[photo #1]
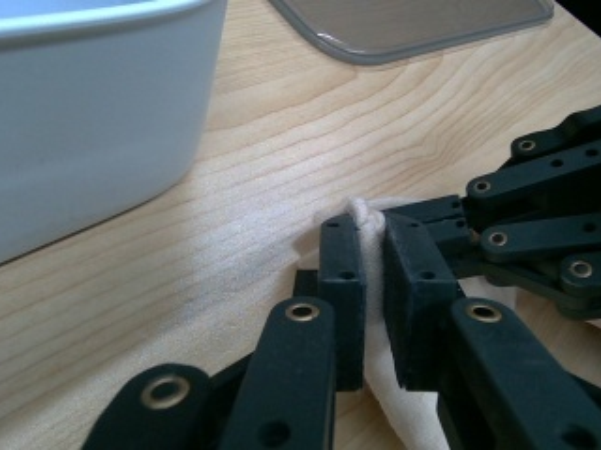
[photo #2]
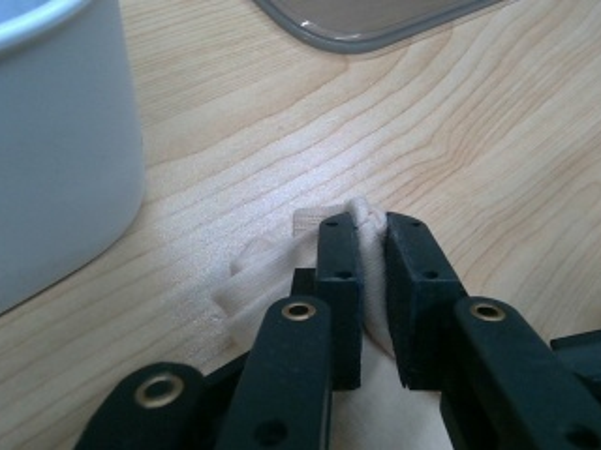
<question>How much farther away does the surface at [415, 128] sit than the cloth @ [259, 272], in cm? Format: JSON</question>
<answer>{"value_cm": 6.6}</answer>
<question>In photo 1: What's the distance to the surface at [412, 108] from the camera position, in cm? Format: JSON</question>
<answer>{"value_cm": 22.8}</answer>
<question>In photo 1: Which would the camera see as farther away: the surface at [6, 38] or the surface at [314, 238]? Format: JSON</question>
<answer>{"value": "surface at [314, 238]"}</answer>
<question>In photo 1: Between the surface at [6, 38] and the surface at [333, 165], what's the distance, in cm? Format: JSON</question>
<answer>{"value_cm": 13.2}</answer>
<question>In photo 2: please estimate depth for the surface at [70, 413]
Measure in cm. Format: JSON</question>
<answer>{"value_cm": 10.5}</answer>
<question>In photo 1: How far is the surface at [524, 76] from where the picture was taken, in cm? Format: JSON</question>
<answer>{"value_cm": 29.4}</answer>
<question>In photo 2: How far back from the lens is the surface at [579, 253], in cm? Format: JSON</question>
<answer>{"value_cm": 16.0}</answer>
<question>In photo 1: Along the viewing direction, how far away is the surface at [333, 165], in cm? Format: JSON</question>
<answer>{"value_cm": 18.5}</answer>
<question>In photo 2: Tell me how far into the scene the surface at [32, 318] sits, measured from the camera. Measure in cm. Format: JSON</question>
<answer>{"value_cm": 11.5}</answer>
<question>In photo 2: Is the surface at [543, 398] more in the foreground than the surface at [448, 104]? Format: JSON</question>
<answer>{"value": true}</answer>
